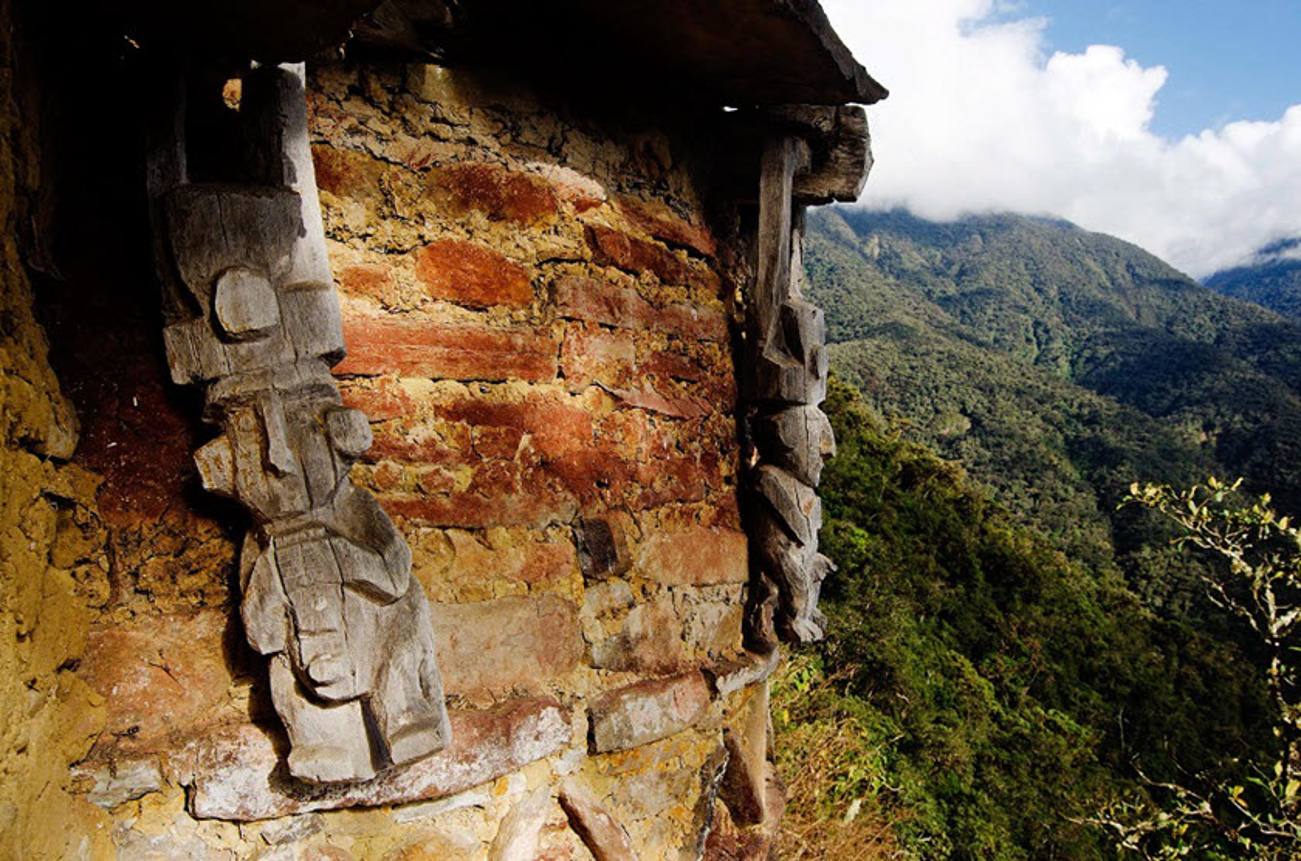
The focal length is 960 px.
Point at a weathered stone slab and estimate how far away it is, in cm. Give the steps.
Location: (448, 771)
Endpoints: (191, 793), (569, 737)
Size in pixels = √((569 − 191)² + (793 − 737)²) = 382 px
Physical size ≈ 42.1 cm
Distance from the camera = focal length × physical size / size in pixels = 960 × 42.1 / 382 = 105.8 cm
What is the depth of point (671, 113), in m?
1.481
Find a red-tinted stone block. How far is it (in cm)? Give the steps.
Location: (446, 350)
Endpoints: (347, 344), (555, 356)
Size in pixels = √((555 − 347)² + (356 − 344)²) = 208 px
Physical size ≈ 25.6 cm
Distance from the camera = focal length × physical size / size in pixels = 960 × 25.6 / 208 = 118.2 cm
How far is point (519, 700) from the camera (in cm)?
118.9
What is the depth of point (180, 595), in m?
1.021
